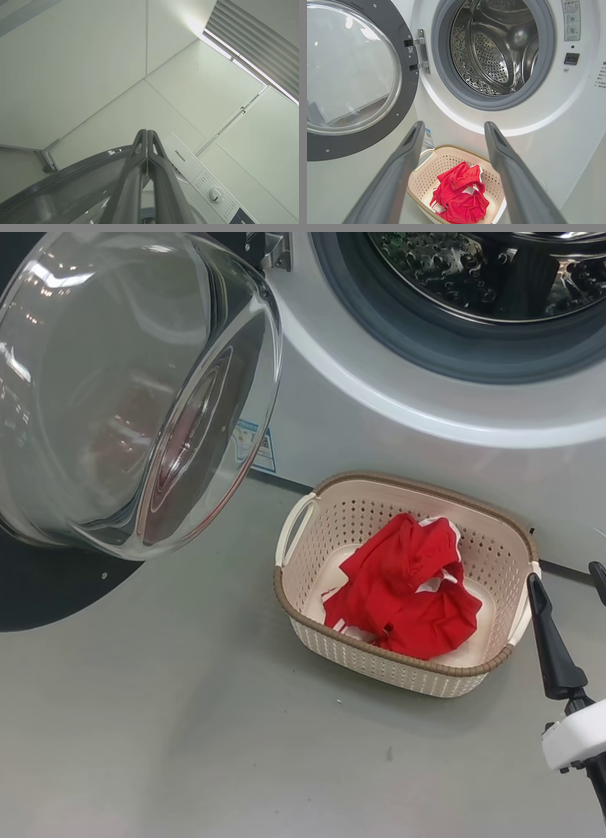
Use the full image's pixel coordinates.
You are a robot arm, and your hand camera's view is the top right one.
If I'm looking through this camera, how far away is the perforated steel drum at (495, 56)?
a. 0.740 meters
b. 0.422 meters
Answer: a. 0.740 meters
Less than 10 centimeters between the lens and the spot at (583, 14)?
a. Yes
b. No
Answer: b. No
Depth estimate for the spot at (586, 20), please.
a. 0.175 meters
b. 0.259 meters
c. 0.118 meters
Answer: b. 0.259 meters
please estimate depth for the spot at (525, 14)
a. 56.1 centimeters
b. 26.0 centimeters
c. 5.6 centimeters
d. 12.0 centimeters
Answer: a. 56.1 centimeters
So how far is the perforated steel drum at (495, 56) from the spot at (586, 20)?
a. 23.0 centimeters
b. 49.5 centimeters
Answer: b. 49.5 centimeters
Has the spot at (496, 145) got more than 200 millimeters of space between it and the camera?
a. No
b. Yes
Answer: a. No
